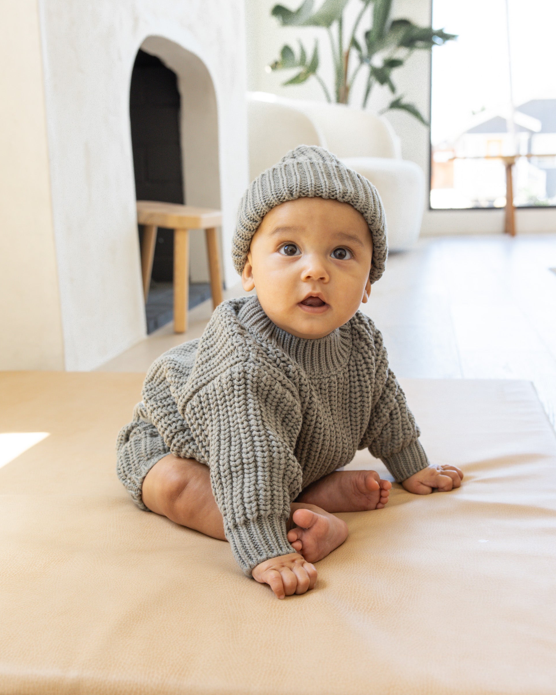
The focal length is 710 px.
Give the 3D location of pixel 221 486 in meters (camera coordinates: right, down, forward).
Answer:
(-0.07, 0.16, 0.82)

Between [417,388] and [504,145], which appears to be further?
[504,145]

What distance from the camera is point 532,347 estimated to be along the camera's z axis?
84.5 inches

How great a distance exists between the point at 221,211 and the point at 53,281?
4.09 ft

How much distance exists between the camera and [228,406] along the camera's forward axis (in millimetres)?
851

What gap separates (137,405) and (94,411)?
0.46m

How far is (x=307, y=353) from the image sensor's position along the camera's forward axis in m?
0.93

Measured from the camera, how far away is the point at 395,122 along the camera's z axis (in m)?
5.74

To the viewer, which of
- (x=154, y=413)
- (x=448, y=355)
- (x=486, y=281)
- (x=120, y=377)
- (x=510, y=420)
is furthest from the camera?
(x=486, y=281)

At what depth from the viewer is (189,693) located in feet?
2.05

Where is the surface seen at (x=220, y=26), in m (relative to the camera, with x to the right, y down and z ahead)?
(-0.25, -1.41, 3.09)

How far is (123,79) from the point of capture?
2.19m

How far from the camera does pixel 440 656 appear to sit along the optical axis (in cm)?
65

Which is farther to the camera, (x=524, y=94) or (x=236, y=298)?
(x=524, y=94)

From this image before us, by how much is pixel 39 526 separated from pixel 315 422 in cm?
38

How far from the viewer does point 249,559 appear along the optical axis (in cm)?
78

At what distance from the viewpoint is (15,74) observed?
5.70ft

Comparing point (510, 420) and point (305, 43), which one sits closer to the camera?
point (510, 420)

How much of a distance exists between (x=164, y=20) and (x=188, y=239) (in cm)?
82

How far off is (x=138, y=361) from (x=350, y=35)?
4.32 m

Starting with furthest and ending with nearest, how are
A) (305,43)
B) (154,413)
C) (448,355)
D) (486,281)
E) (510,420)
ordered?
(305,43) → (486,281) → (448,355) → (510,420) → (154,413)

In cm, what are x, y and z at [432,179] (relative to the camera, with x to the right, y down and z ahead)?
(129, -140, 589)

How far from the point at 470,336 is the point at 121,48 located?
1.42 m
